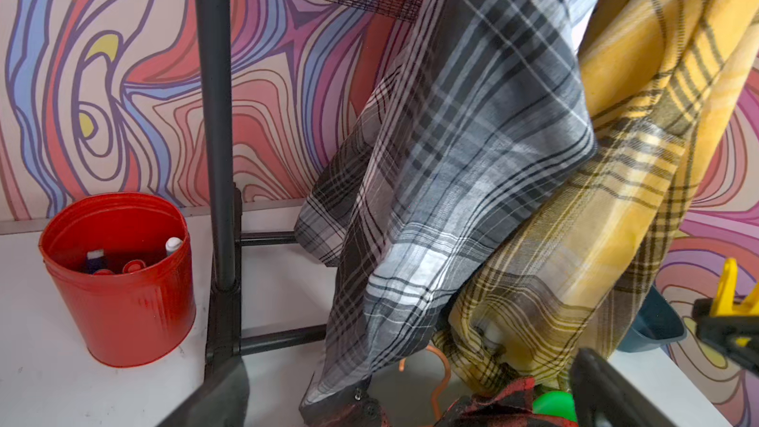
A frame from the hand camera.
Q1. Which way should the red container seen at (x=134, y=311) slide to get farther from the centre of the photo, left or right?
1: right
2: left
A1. 2

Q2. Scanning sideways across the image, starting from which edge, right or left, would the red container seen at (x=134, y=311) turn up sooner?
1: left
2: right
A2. 1

